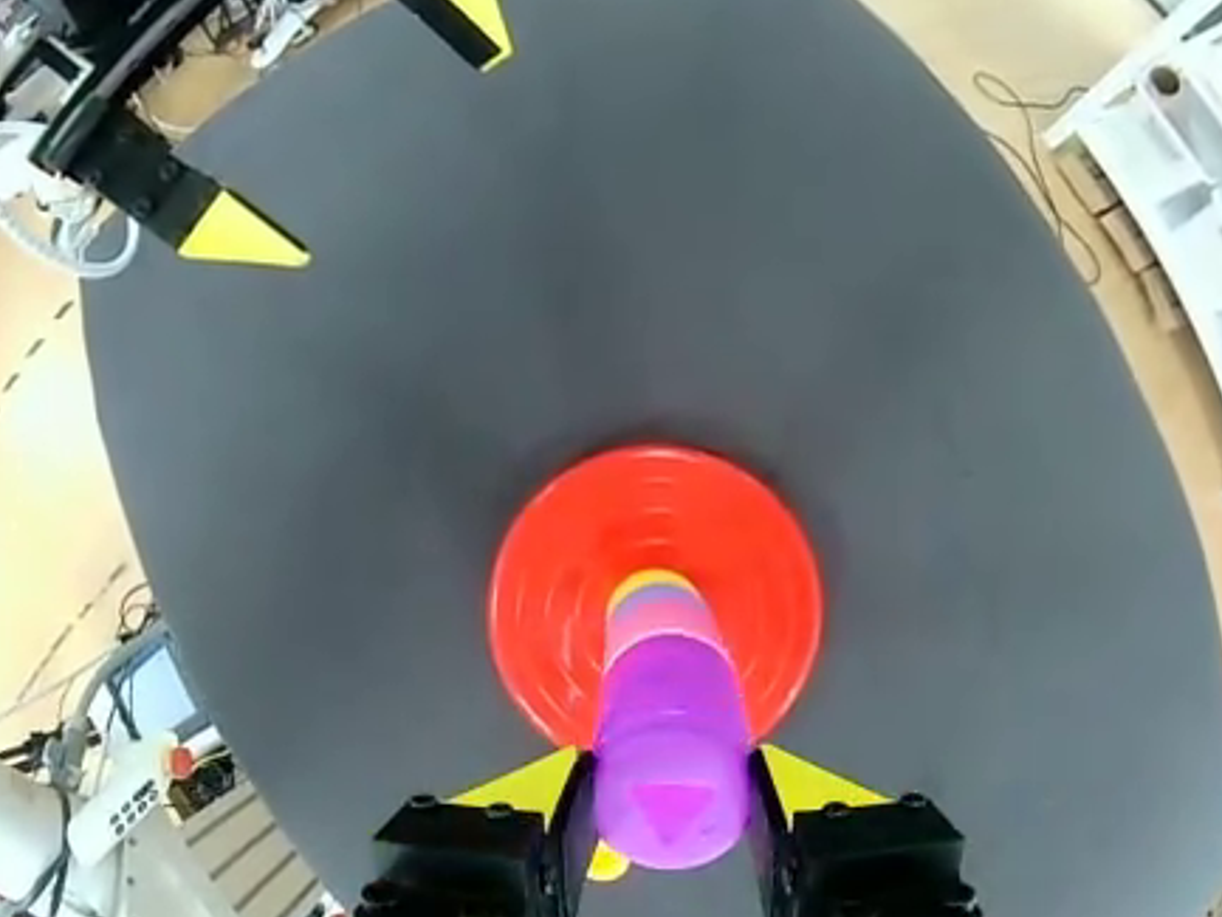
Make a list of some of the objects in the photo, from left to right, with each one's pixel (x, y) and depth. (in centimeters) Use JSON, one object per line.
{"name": "yellow object", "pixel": [230, 229], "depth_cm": 10.4}
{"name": "red plate", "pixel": [608, 517], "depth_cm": 28.6}
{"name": "cardboard box", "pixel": [1087, 181], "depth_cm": 106.7}
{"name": "cardboard box", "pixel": [1124, 235], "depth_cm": 106.5}
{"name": "cardboard box", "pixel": [1166, 314], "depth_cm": 107.4}

